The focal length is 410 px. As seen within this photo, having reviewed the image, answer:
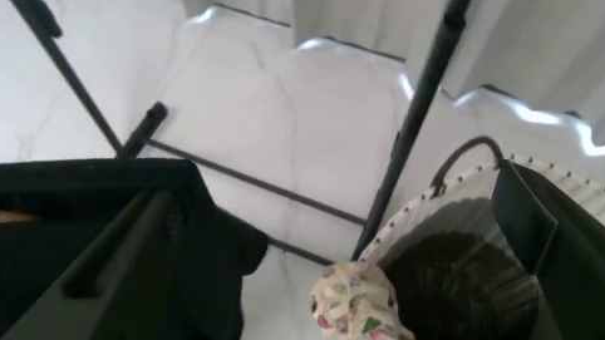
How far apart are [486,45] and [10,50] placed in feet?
4.92

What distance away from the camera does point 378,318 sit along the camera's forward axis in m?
0.53

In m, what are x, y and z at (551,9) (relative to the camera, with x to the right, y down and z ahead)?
(0.649, -0.419, 1.043)

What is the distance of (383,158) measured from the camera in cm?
121.9

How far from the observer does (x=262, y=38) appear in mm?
1443

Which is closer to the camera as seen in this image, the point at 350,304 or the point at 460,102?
the point at 350,304

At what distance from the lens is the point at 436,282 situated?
3.254 feet

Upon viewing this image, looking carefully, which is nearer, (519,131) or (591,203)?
(591,203)

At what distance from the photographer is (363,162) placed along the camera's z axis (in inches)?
47.59

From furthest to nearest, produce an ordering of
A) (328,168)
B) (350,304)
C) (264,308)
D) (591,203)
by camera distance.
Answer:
(328,168)
(264,308)
(591,203)
(350,304)

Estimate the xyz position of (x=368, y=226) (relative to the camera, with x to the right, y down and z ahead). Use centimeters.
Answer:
(14.9, 12.8, 91.2)

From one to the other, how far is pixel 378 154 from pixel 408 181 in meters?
0.12

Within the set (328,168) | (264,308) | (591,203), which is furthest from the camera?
(328,168)

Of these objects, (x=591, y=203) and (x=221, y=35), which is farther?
(x=221, y=35)

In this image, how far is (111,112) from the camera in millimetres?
1271

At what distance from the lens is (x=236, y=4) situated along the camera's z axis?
4.845ft

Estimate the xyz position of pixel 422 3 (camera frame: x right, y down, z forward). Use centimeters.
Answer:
(35.0, -48.6, 118.6)

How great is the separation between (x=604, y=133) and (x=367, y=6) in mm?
831

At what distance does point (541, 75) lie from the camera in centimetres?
121.1

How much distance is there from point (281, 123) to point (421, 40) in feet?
1.61

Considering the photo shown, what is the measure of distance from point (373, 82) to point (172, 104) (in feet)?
2.14

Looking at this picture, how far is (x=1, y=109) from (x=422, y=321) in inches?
53.34

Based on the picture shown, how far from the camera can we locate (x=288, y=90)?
1334 mm
